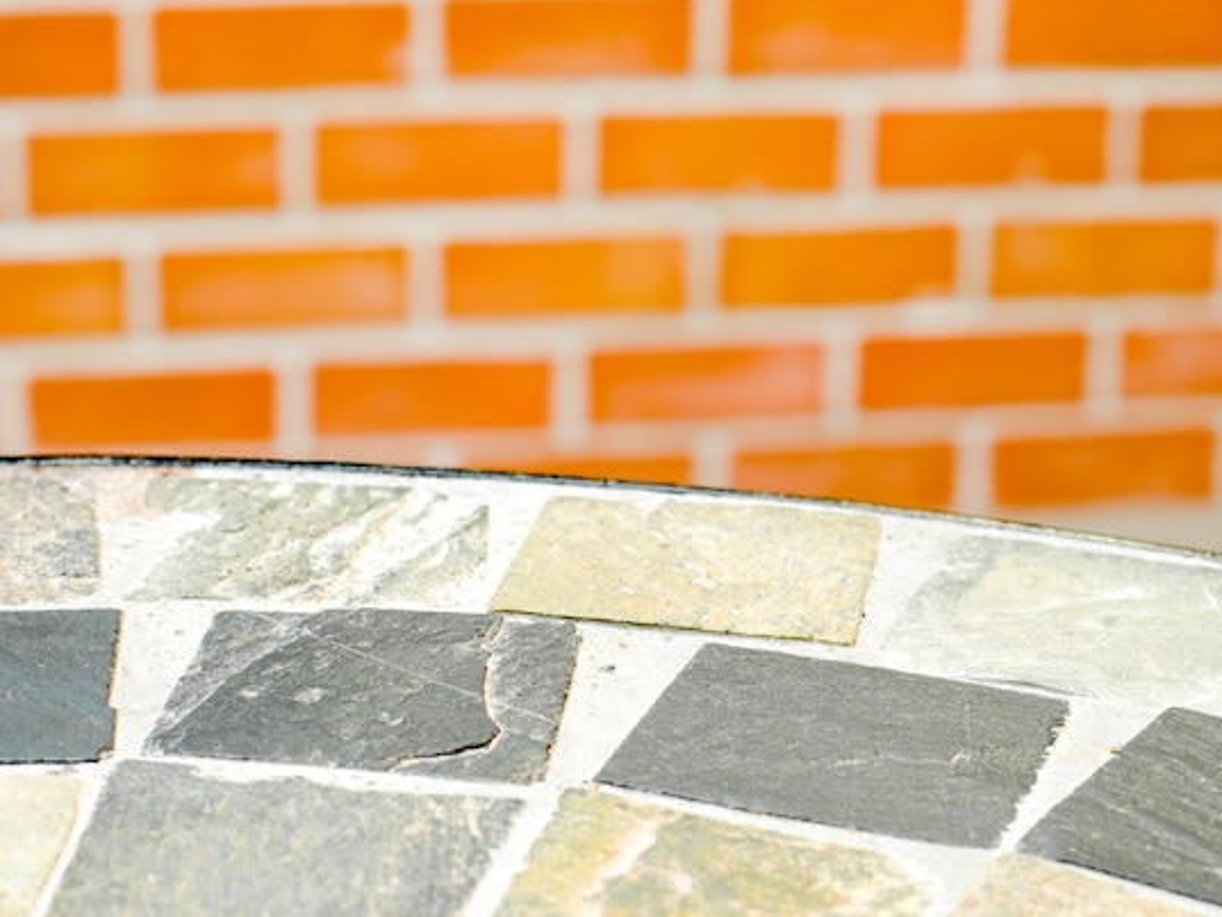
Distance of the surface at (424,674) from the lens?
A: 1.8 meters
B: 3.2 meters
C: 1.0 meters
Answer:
A: 1.8 meters
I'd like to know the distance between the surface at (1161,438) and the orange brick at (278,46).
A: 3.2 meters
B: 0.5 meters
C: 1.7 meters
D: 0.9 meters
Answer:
D: 0.9 meters
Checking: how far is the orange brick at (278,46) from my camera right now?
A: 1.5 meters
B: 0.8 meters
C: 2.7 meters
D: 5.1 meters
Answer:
C: 2.7 meters
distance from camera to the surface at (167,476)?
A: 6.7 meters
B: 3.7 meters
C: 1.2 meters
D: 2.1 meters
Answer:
D: 2.1 meters
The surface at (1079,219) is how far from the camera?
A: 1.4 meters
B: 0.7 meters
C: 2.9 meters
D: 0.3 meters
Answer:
C: 2.9 meters
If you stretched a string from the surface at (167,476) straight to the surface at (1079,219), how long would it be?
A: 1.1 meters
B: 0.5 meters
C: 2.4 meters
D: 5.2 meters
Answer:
A: 1.1 meters
